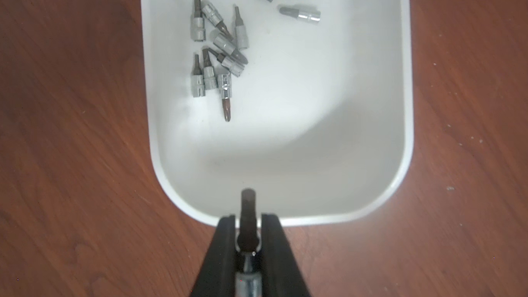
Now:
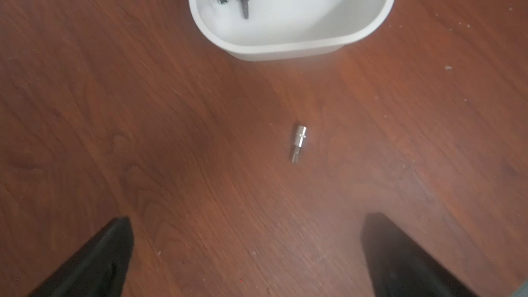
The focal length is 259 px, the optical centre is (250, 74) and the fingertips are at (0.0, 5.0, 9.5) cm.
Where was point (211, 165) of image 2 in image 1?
[185, 280]
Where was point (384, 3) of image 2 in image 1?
[398, 166]
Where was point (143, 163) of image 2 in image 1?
[111, 274]
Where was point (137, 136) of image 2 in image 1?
[103, 246]
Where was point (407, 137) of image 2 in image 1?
[394, 260]
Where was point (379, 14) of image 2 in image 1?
[392, 181]
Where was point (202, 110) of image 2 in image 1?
[175, 221]
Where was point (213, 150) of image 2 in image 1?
[187, 264]
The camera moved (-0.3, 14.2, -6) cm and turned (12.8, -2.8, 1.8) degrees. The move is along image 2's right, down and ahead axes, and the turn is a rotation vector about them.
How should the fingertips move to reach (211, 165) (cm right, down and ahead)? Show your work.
Same point in image 1: (185, 280)
Lens distortion: small
With the camera's turn undone = (185, 280) rotated by (-12.8, 2.8, -1.8) degrees = (193, 396)
Parallax in y = 396 - 165 = 231 px
Pixels from centre = 396 - 74 = 322 px
Depth = (focal length * move down - pixels from centre * move ahead) / parallax = (259 * 14.2 - 322 * (-6)) / 231 = (3677.8 - (-1932)) / 231 = 5609.8 / 231 = 24.3 cm
Right of the camera: about -3.7 cm
Down from the camera: about 7.9 cm
From the fingertips = (right, down, depth) - fingertips = (-3.7, 7.9, 24.3) - (0.0, 5.0, 9.5) = (-3.7, 2.9, 14.8) cm
Is that point where the fingertips would close? no
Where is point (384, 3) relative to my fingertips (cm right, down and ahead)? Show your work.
Same point in image 1: (398, 166)
Lens distortion: small
With the camera's turn undone = (398, 166) rotated by (-12.8, 2.8, -1.8) degrees = (438, 237)
Parallax in y = 237 - 3 = 234 px
Pixels from centre = 237 - 74 = 163 px
Depth = (focal length * move down - pixels from centre * move ahead) / parallax = (259 * 14.2 - 163 * (-6)) / 234 = (3677.8 - (-978)) / 234 = 4655.8 / 234 = 19.9 cm
Right of the camera: about 10.3 cm
Down from the camera: about -5.2 cm
From the fingertips = (right, down, depth) - fingertips = (10.3, -5.2, 19.9) - (0.0, 5.0, 9.5) = (10.3, -10.2, 10.4) cm
Is that point where the fingertips would close? no
